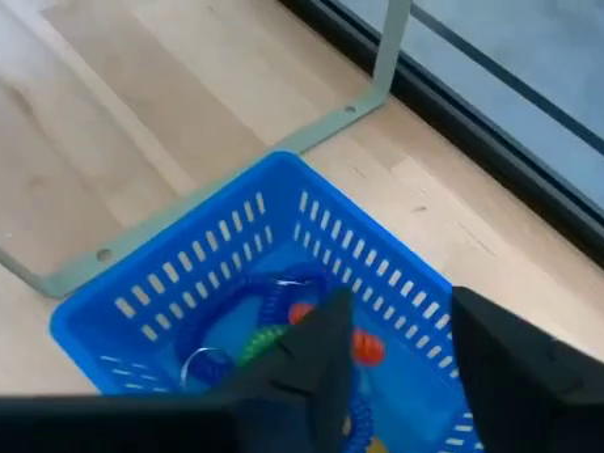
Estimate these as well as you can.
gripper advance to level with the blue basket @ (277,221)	10.4 centimetres
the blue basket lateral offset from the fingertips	Left 5.5 centimetres
